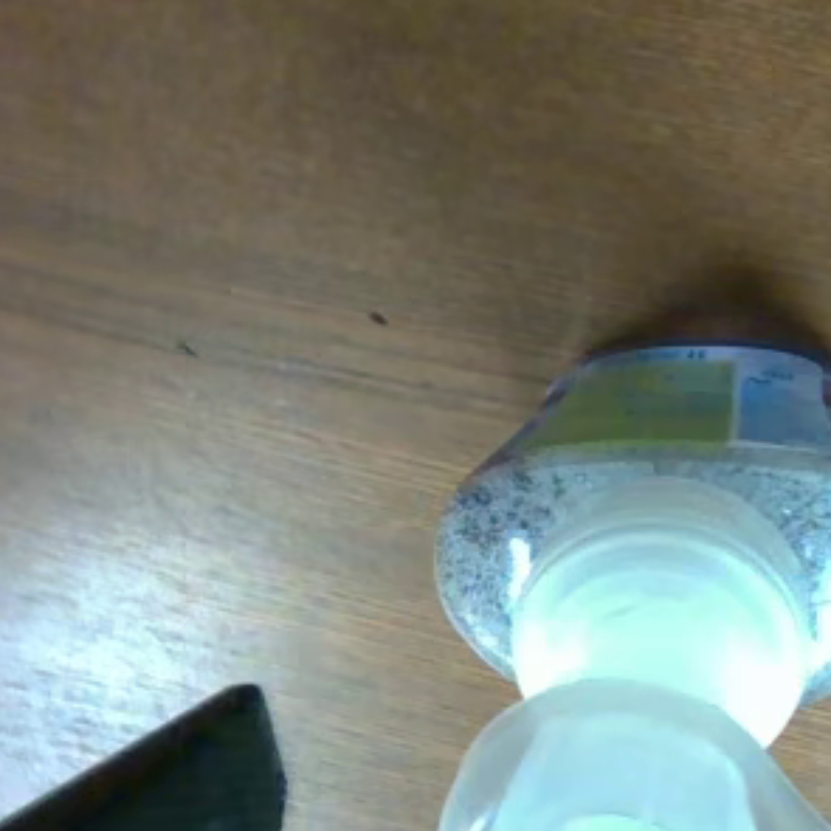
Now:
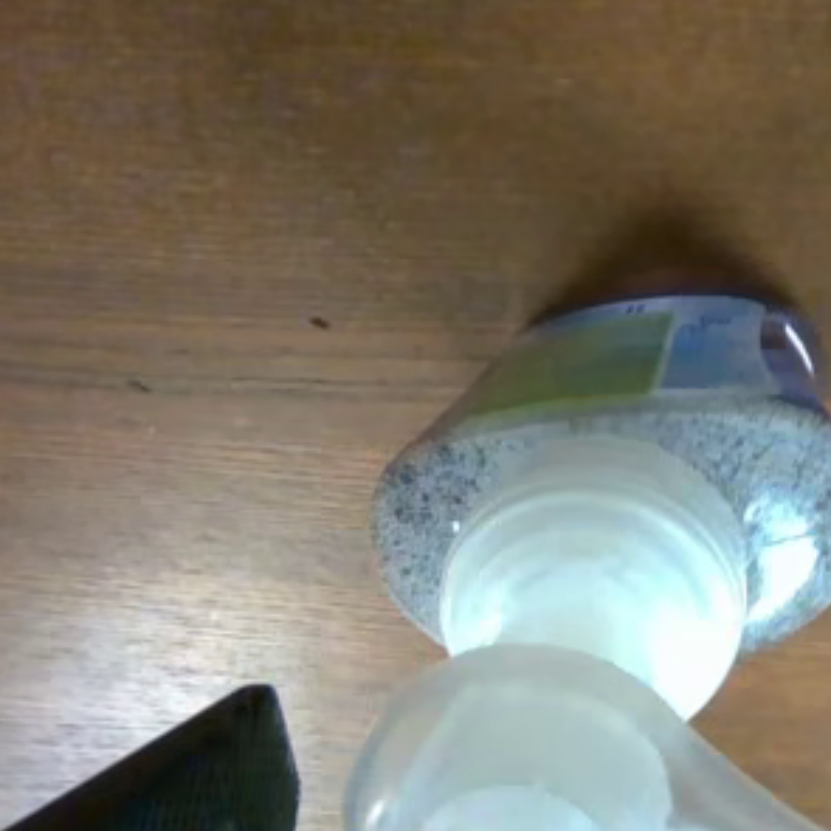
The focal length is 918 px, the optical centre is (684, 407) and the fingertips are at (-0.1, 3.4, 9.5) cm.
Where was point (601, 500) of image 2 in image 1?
[686, 542]
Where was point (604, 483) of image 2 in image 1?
[689, 526]
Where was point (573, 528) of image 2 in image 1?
[659, 568]
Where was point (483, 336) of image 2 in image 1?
[537, 358]
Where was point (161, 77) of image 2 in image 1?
[273, 59]
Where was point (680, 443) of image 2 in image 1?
[757, 495]
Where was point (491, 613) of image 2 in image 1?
[573, 644]
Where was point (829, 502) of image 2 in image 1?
out of view
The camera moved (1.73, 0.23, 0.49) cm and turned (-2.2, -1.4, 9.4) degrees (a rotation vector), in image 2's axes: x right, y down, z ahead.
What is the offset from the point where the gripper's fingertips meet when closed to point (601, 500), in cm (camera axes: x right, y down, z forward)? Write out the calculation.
Match in image 1: (686, 542)
Lens distortion: small
Without the rotation = (686, 542) rotated by (2.2, 1.4, -9.4) degrees = (727, 502)
Disparity in x = 727 - 601 = 126 px
Pixels from centre = 727 - 684 = 43 px
Depth = (focal length · move right - pixels from centre · move ahead) / disparity = (918 · 1.73 - 43 · 0.49) / 126 = (1588.14 - 21.07) / 126 = 1567.07 / 126 = 12.4 cm
Right of the camera = (x - centre x) · depth / focal length = (601 - 684) · 12.4 / 918 = -1.1 cm
Down from the camera = (y - centre y) · depth / focal length = (500 - 407) · 12.4 / 918 = 1.3 cm
From the fingertips = (right, down, depth) - fingertips = (-1.1, 1.3, 12.4) - (-0.1, 3.4, 9.5) = (-1.0, -2.1, 2.9) cm
If I closed now, would that point be between the fingertips? no
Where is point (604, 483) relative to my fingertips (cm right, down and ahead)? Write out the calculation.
Match in image 1: (689, 526)
Lens distortion: small
Without the rotation = (689, 526) rotated by (2.2, 1.4, -9.4) degrees = (728, 486)
Disparity in x = 728 - 604 = 124 px
Pixels from centre = 728 - 684 = 44 px
Depth = (focal length · move right - pixels from centre · move ahead) / disparity = (918 · 1.73 - 44 · 0.49) / 124 = (1588.14 - 21.56) / 124 = 1566.58 / 124 = 12.6 cm
Right of the camera = (x - centre x) · depth / focal length = (604 - 684) · 12.6 / 918 = -1.1 cm
Down from the camera = (y - centre y) · depth / focal length = (483 - 407) · 12.6 / 918 = 1.0 cm
From the fingertips = (right, down, depth) - fingertips = (-1.1, 1.0, 12.6) - (-0.1, 3.4, 9.5) = (-1.0, -2.4, 3.1) cm
If I closed now, would that point be between the fingertips? no
